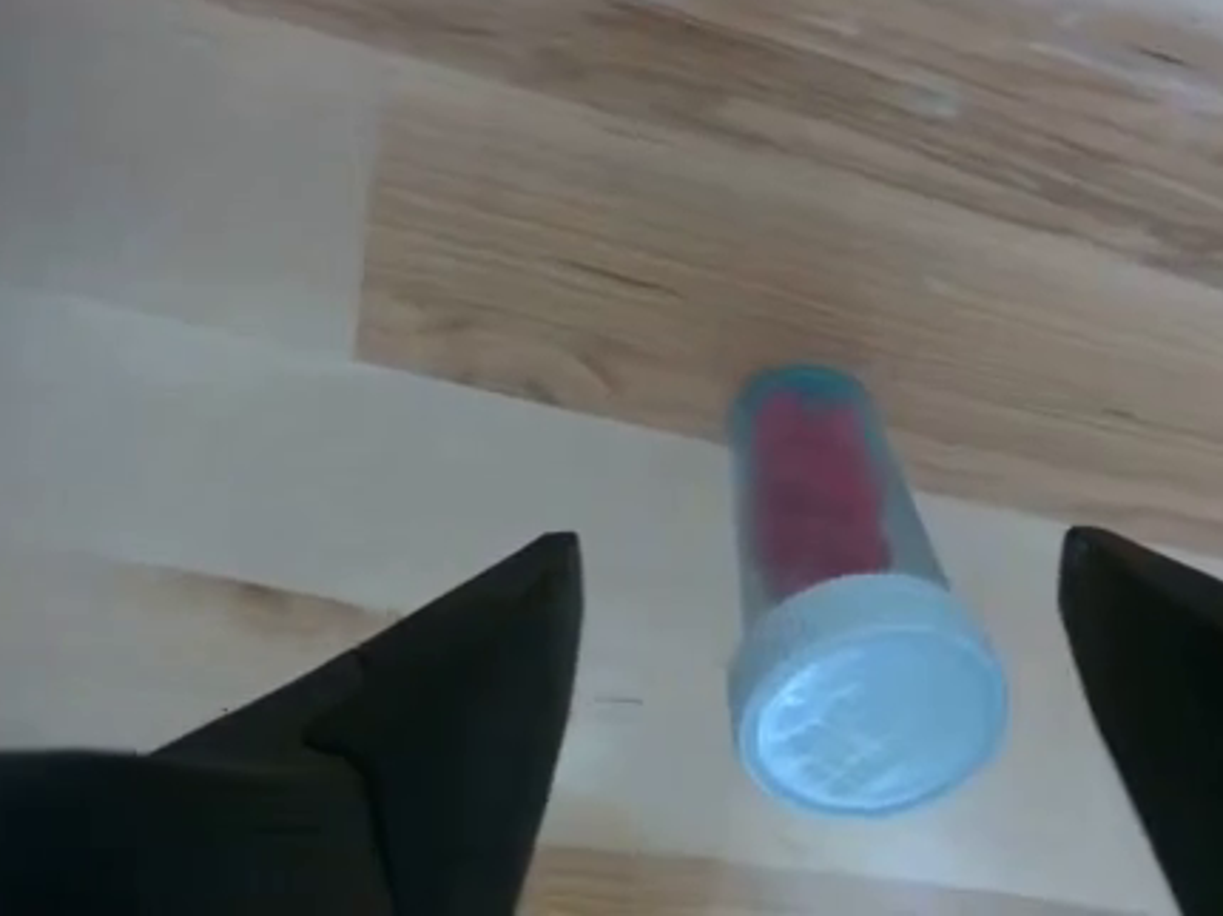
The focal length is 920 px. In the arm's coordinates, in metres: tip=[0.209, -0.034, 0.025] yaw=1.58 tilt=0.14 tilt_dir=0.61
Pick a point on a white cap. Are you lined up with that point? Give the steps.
White cap: pixel (848, 638)
Spot straight below the gripper: (822, 574)
Error right in the image ≈ -0.002 m
Error up in the image ≈ 0.012 m (as if seen from straight overhead; perspective puts the point's pixel below the landing spot)
Image right, in the arm's axes = (cos(yaw), sin(yaw)) = (cos(1.58), sin(1.58)) = (-0.009, 1.000)
Image up, in the arm's axes = (-sin(yaw), cos(yaw)) = (-1.000, -0.009)
Move = error right × image right + error up × image up = -0.002 × (-0.009, 1.000) + 0.012 × (-1.000, -0.009) = (-0.012, -0.002) m
Target = tip + move = (0.209, -0.034) + (-0.012, -0.002) = (0.197, -0.036) m
Distance to move = √((-0.012)² + (-0.002)²) = 0.012 m
Lined up (within 0.02 m)? 0.012 < 0.02, so yes
